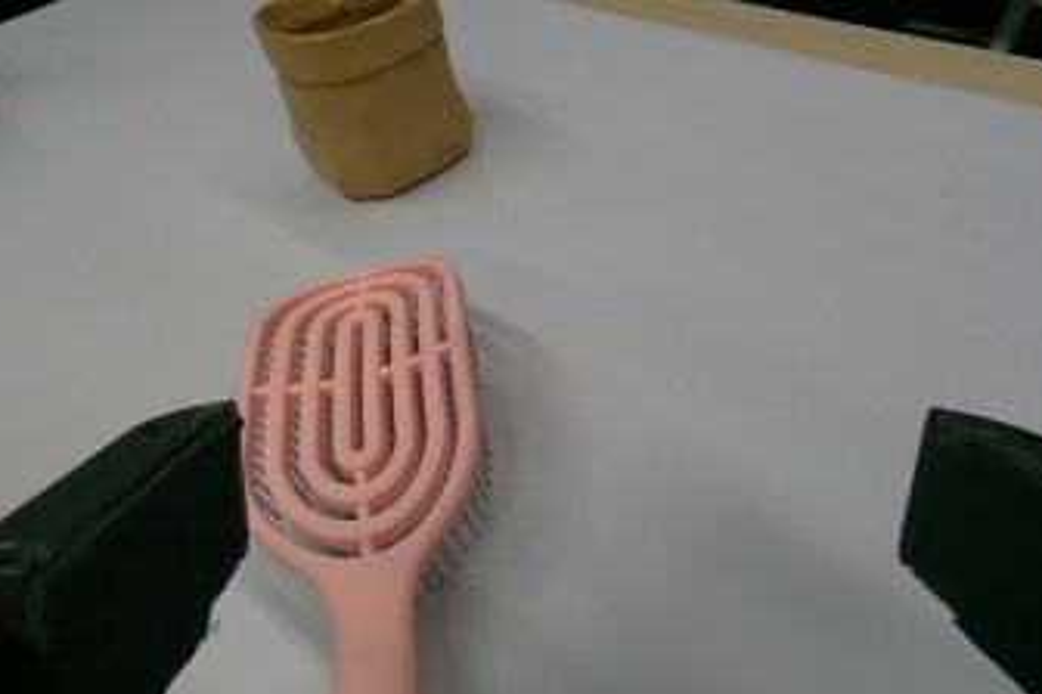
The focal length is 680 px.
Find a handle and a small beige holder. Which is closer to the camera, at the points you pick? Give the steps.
Handle: pixel (367, 658), depth ≈ 15.6 cm
Small beige holder: pixel (361, 57), depth ≈ 26.8 cm
Comparison: 15.6 < 26.8
Answer: handle
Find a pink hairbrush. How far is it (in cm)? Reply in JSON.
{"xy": [361, 438], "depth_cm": 19.6}
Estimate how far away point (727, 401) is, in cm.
22.3
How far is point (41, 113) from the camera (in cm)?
41.4
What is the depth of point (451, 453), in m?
0.184
